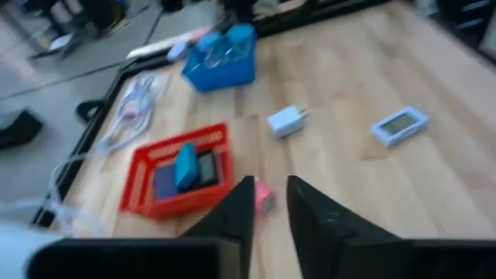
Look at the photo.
**Question:** Sorting the pink plug and the little teal block at [187, 166] by pixel x in ascending order, which comes first, the little teal block at [187, 166] or the pink plug?
**Answer:** The little teal block

**Question:** Sorting detections by x ascending, would the red tray at [153, 156] come after or before an object sitting exactly at the image centre?
**Answer:** Before

**Question:** To shift the view from the little teal block at [187, 166] toward the pink plug, should the camera pan right or left?
**Answer:** Right

**Question:** In image coordinates where y increases downward, which object has the smaller y value: the pink plug or the white plug block at [287, 121]?
**Answer:** The white plug block

